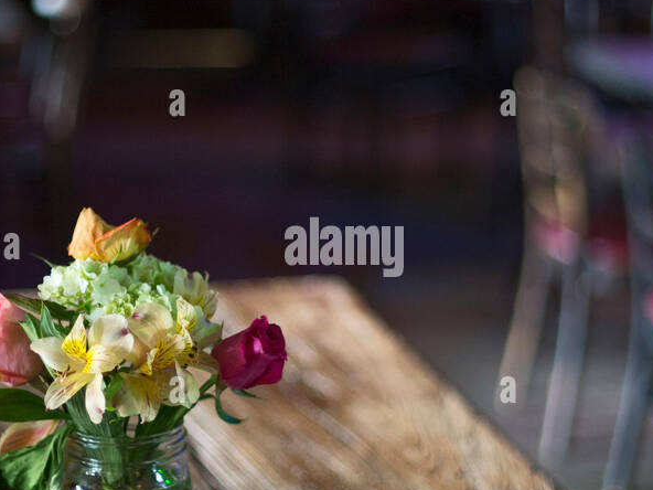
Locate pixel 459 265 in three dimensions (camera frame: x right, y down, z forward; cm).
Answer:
(43, 7, 518)

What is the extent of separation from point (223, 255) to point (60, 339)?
12.7 feet

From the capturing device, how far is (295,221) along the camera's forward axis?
5664 mm

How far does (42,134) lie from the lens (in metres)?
4.40

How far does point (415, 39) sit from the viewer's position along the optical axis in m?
6.15

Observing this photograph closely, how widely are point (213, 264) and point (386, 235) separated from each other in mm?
728

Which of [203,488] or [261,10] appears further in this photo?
[261,10]

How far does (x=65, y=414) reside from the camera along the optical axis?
1317 millimetres

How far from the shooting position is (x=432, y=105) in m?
7.18

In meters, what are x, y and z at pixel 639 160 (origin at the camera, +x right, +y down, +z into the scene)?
(0.60, -0.16, 3.05)

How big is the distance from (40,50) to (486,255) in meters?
1.63

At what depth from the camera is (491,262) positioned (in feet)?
17.2

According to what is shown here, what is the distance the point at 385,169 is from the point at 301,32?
1043 millimetres

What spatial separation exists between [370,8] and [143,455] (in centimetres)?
596

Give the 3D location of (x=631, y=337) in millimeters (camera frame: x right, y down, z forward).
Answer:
(859, 259, 4485)

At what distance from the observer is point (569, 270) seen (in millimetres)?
3670

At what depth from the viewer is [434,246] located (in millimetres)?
5394

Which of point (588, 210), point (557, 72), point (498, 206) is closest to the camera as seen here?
point (588, 210)

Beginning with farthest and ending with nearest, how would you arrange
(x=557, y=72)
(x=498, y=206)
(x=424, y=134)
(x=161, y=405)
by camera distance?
1. (x=424, y=134)
2. (x=498, y=206)
3. (x=557, y=72)
4. (x=161, y=405)

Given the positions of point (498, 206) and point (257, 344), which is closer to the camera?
point (257, 344)

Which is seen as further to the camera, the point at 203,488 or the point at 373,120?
the point at 373,120

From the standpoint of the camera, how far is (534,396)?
4046mm

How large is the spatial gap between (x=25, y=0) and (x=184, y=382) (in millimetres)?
4600
